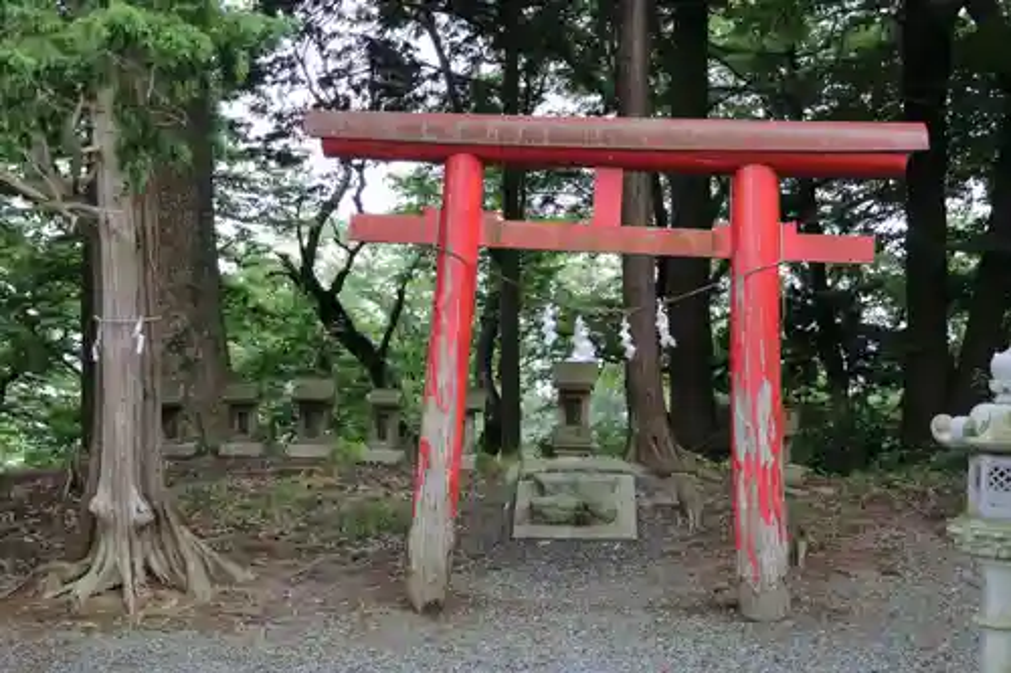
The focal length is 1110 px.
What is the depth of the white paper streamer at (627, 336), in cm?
696.9
